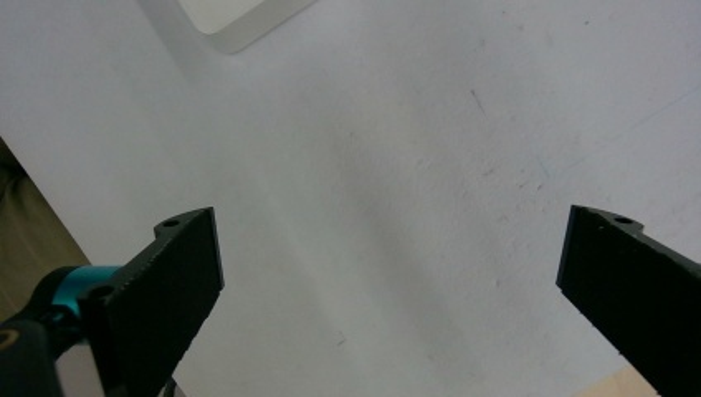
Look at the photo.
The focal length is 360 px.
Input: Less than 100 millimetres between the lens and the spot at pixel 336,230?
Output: No
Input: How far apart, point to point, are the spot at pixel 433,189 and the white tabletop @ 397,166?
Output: Straight line: 2.4 centimetres.
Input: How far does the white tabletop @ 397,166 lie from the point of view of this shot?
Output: 20.1 centimetres from the camera.
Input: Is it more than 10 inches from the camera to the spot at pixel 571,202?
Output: No
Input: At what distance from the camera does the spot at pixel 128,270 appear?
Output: It's 6.7 centimetres away.
